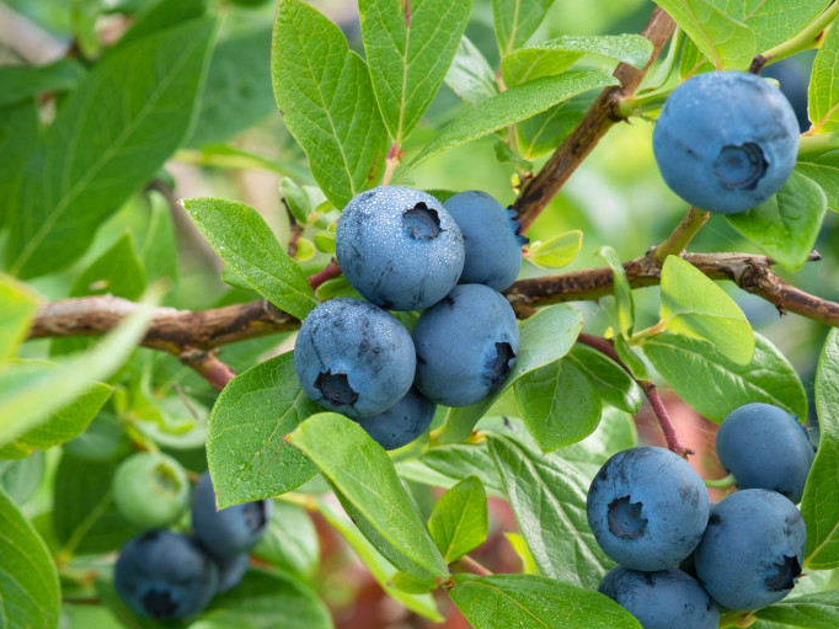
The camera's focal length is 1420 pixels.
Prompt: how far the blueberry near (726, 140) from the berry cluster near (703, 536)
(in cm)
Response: 5.0

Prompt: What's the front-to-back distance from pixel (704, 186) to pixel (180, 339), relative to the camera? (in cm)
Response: 4.5

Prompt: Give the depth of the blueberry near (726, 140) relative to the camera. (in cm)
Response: 14.7

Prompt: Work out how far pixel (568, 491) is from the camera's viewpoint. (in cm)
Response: 18.4

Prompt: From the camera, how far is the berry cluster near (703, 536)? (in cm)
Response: 17.1

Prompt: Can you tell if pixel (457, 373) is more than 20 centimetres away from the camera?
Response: no

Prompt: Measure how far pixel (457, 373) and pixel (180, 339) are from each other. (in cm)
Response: 5.3

